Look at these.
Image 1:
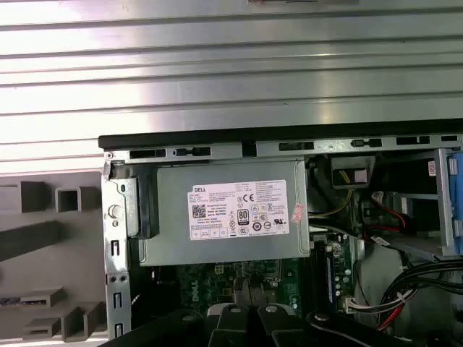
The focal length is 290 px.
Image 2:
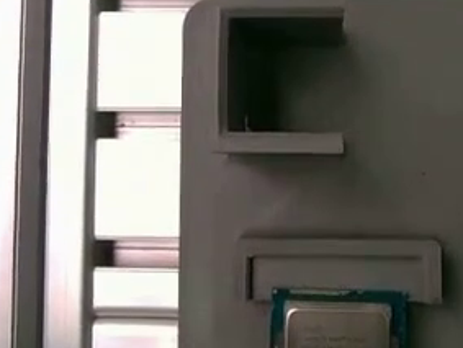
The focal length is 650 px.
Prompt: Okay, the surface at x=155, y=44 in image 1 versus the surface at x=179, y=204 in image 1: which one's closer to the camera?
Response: I'd say the surface at x=179, y=204 in image 1.

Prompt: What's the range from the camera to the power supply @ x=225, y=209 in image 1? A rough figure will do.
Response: It's 22 cm away.

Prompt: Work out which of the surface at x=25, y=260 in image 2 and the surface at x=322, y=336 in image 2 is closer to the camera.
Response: The surface at x=322, y=336 in image 2, it seems.

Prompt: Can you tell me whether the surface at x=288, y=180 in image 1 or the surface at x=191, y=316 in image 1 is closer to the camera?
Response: The closer one is the surface at x=191, y=316 in image 1.

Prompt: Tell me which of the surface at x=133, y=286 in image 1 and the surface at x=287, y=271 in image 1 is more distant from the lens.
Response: The surface at x=287, y=271 in image 1, I'd say.

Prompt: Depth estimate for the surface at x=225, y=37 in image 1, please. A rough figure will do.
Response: Estimated at 39 cm.

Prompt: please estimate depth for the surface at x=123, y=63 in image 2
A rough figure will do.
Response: It's 21 cm away.

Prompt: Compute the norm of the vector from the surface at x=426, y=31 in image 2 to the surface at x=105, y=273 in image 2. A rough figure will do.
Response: The distance is about 12 cm.

